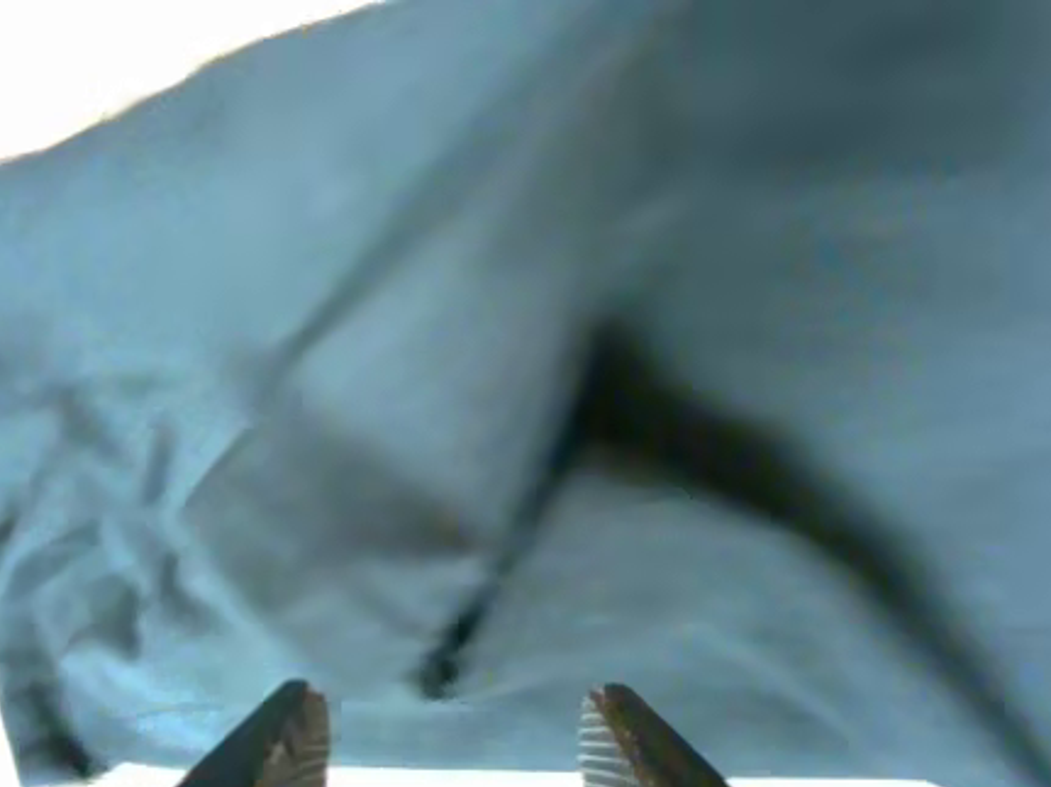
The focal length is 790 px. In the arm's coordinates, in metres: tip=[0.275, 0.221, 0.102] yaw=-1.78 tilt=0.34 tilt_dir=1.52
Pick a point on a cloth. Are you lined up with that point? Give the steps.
Cloth: at (654, 366)
Going straight down, the gripper lands at: (603, 392)
Error right in the image ≈ 0.010 m
Error up in the image ≈ 0.007 m
Image right, in the arm's axes = (cos(yaw), sin(yaw)) = (cos(-1.78), sin(-1.78)) = (-0.208, -0.978)
Image up, in the arm's axes = (-sin(yaw), cos(yaw)) = (0.978, -0.208)
Move = error right · image right + error up · image up = 0.010 · (-0.208, -0.978) + 0.007 · (0.978, -0.208) = (0.005, -0.011) m
New position = tip + move = (0.275, 0.221) + (0.005, -0.011) = (0.280, 0.210) m
Length of the move = √(0.005² + (-0.011)²) = 0.012 m
Lined up (within 0.02 m)? 0.012 < 0.02, so yes
